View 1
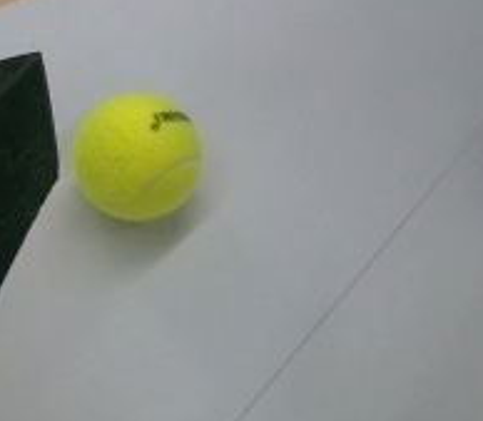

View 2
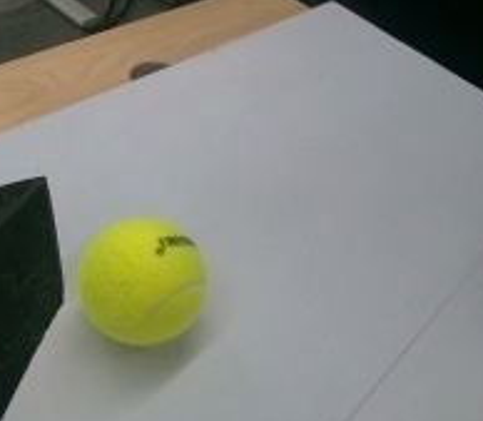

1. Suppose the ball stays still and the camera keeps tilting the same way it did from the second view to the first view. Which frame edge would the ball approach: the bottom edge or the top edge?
the top edge
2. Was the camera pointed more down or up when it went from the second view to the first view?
down
